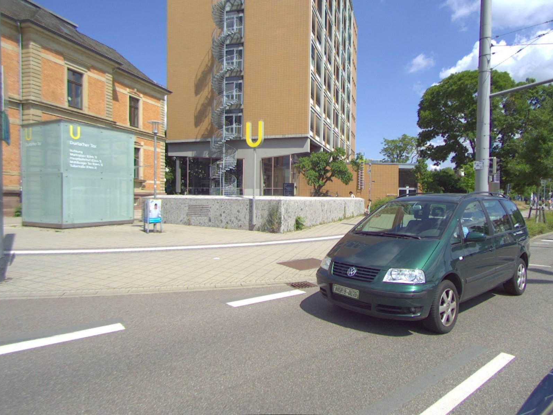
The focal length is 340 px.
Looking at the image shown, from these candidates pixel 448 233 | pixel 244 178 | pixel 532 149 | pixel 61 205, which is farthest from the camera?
pixel 244 178

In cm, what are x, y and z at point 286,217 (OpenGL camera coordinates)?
(44, -41, -1434)

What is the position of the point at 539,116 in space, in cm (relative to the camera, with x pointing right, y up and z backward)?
(1439, 481, -1841)

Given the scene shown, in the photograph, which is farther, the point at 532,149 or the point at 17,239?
the point at 532,149

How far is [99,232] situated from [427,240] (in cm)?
1195

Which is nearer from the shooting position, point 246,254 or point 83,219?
point 246,254

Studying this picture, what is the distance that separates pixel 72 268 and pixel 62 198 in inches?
303

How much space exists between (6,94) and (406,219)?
7785mm

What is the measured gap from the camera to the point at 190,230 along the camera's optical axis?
1395 cm

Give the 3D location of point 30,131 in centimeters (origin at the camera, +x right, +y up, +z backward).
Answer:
(-1028, 306, -1457)

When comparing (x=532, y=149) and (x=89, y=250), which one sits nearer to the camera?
(x=89, y=250)

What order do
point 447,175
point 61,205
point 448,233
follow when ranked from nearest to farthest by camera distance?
point 448,233
point 61,205
point 447,175

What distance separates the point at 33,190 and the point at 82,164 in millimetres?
2389

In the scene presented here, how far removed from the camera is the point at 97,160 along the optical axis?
1496 centimetres

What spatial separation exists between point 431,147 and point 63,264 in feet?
195

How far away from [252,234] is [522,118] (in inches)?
1736

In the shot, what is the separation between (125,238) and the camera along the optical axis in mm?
11309

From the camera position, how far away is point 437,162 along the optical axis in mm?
56205

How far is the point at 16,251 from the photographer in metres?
8.95

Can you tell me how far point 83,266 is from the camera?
7.50 metres

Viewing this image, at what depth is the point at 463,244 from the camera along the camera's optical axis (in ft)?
14.5

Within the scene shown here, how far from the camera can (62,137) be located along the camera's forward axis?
44.7 ft

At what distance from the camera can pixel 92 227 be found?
14.4m
